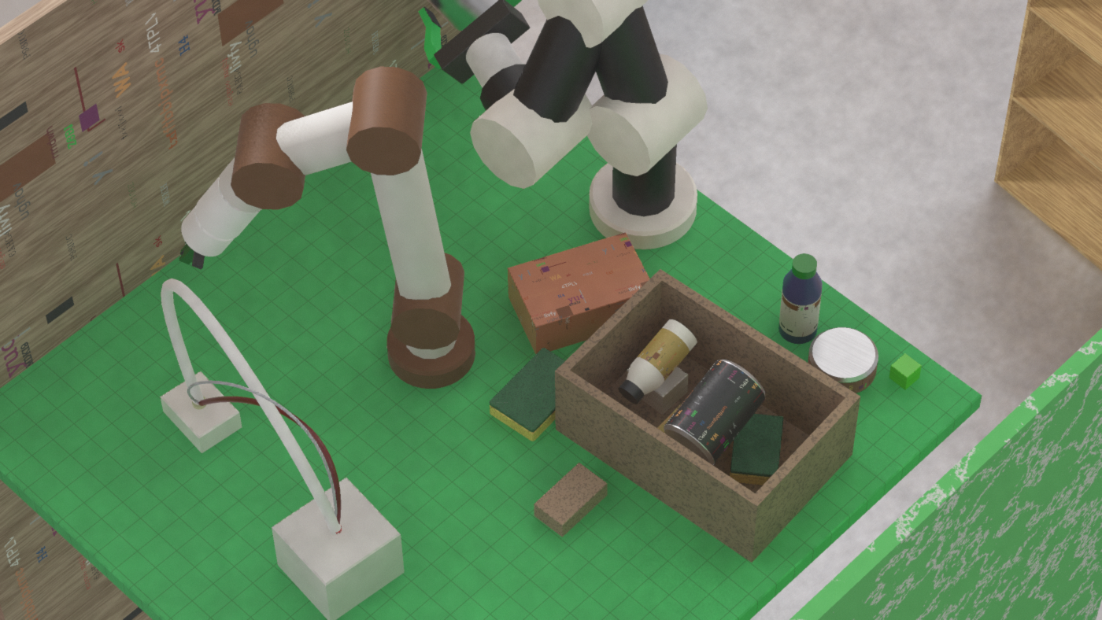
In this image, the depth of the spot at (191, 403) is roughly 3.3 m.
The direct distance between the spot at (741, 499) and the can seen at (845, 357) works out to 0.3 m.
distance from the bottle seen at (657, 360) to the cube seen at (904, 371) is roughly 0.3 m
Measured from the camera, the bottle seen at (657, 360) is 3.3 m away.
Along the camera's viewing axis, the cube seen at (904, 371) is 3.3 m out.
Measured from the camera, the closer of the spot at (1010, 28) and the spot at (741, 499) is the spot at (741, 499).
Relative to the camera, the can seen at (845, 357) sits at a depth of 3.4 m.
